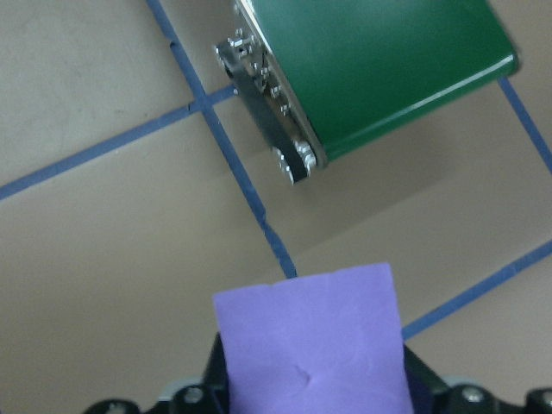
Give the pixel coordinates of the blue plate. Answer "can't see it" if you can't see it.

can't see it

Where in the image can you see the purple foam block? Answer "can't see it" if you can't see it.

<310, 341>

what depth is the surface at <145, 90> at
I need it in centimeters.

I'd say 32.5 centimetres.

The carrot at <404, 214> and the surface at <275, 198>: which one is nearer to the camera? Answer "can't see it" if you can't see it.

can't see it

